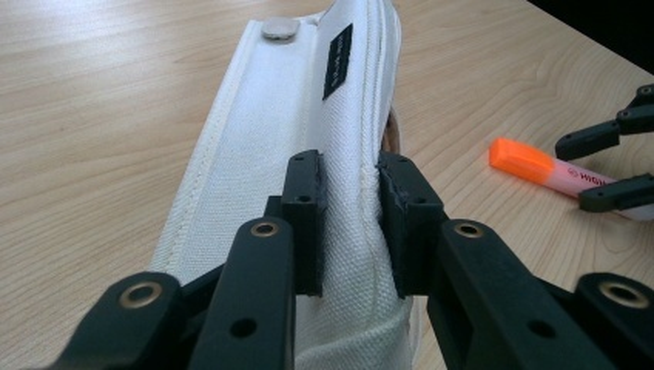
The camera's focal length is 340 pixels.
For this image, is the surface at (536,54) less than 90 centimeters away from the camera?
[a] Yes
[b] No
[a] Yes
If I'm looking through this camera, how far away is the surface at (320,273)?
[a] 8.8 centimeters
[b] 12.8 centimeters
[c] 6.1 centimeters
[a] 8.8 centimeters
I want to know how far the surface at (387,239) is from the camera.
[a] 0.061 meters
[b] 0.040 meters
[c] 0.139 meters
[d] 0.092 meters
[d] 0.092 meters
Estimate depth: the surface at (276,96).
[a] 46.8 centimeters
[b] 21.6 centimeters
[b] 21.6 centimeters
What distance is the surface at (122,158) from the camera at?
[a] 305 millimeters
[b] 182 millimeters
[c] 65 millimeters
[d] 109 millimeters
[b] 182 millimeters
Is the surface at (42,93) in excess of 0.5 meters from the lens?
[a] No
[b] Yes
[a] No
